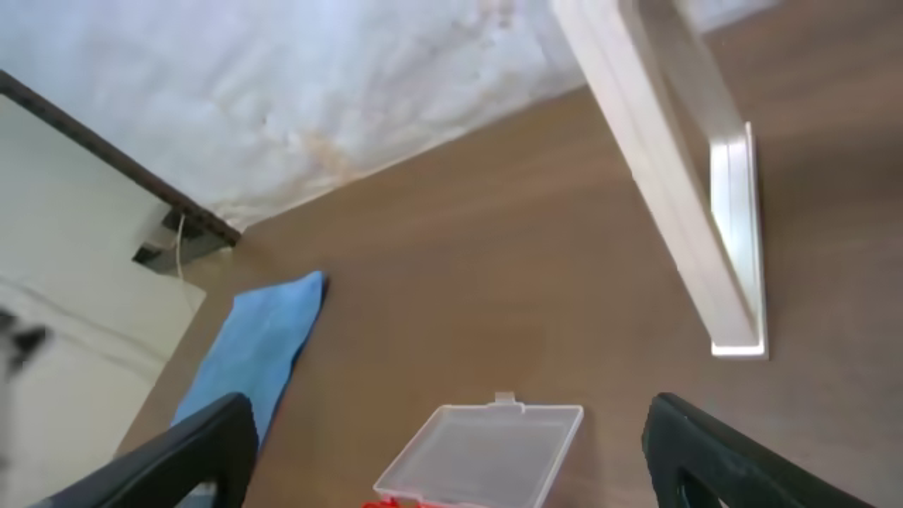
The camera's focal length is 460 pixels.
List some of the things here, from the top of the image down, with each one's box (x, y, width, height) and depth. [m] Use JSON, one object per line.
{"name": "white wooden frame", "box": [553, 0, 215, 358], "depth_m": 0.160}
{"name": "blue cloth", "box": [172, 271, 153, 174], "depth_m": 0.661}
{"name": "clear plastic box", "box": [374, 394, 209, 114], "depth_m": 0.303}

